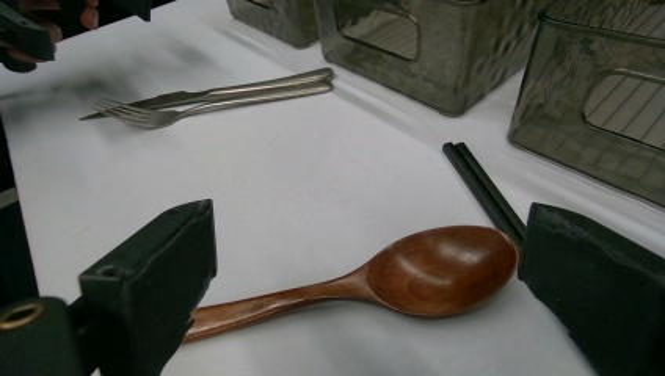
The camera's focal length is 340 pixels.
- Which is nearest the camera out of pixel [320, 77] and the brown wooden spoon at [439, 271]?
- Looks like the brown wooden spoon at [439, 271].
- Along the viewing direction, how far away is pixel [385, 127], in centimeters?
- I'd say 23.9 cm.
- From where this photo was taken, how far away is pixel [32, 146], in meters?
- That's 0.292 m.
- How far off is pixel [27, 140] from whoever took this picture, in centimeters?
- Looks like 30.0 cm.
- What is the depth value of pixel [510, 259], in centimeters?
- Pixel [510, 259] sits about 14.5 cm away.
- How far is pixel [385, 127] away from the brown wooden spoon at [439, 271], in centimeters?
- Estimated: 12.1 cm.
